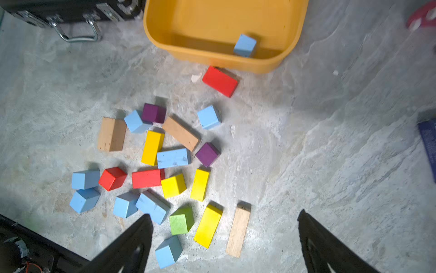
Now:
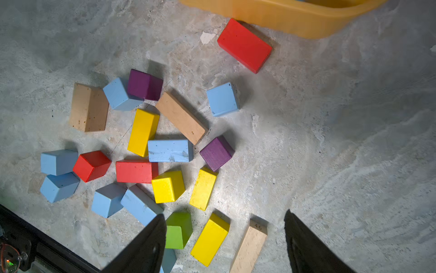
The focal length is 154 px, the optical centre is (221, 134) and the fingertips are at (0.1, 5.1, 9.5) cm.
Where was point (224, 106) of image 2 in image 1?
[209, 120]
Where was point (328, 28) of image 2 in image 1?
[270, 66]
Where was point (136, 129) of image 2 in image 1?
[147, 145]
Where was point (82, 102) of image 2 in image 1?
[108, 130]
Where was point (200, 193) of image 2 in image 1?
[198, 188]
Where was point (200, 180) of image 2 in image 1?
[197, 178]
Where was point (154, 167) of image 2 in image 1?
[162, 173]
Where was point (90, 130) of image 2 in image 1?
[112, 149]
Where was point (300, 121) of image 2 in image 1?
[263, 126]
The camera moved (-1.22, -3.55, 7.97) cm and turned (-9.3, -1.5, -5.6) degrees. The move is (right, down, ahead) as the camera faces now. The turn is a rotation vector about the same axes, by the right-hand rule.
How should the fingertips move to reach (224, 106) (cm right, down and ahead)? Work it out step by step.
Same point in image 1: (209, 120)
Lens distortion: small
With the camera's turn undone = (209, 120) rotated by (9.3, 1.5, 5.6) degrees = (215, 93)
Shift in y = 93 − 106 = -13 px
Pixels from centre = 93 − 134 = -41 px
Depth = (focal length × move down − pixels from centre × move ahead) ÷ shift = (154 × (-3.55) − (-41) × 7.97) ÷ (-13) = (-546.7 − (-326.77)) ÷ (-13) = -219.93 ÷ (-13) = 16.9 cm
Right of the camera ≈ 0.4 cm
Down from the camera ≈ -2.9 cm
From the fingertips = (right, down, depth) − fingertips = (0.4, -2.9, 16.9) − (0.1, 5.1, 9.5) = (0.3, -8.0, 7.4) cm
Between the fingers? no
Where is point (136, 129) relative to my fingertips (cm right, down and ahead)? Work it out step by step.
Same point in image 1: (147, 145)
Lens distortion: small
With the camera's turn undone = (147, 145) rotated by (9.3, 1.5, 5.6) degrees = (152, 113)
Shift in x = 152 − 136 = 16 px
Pixels from centre = 152 − 221 = -69 px
Depth = (focal length × move right − pixels from centre × move ahead) ÷ shift = (154 × (-1.22) − (-69) × 7.97) ÷ 16 = (-187.88 − (-549.93)) ÷ 16 = 362.05 ÷ 16 = 22.6 cm
Right of the camera = (x − centre x) × depth ÷ focal length = (136 − 221) × 22.6 ÷ 154 = -12.5 cm
Down from the camera = (y − centre y) × depth ÷ focal length = (129 − 134) × 22.6 ÷ 154 = -0.7 cm
From the fingertips = (right, down, depth) − fingertips = (-12.5, -0.7, 22.6) − (0.1, 5.1, 9.5) = (-12.6, -5.8, 13.1) cm
Between the fingers? no
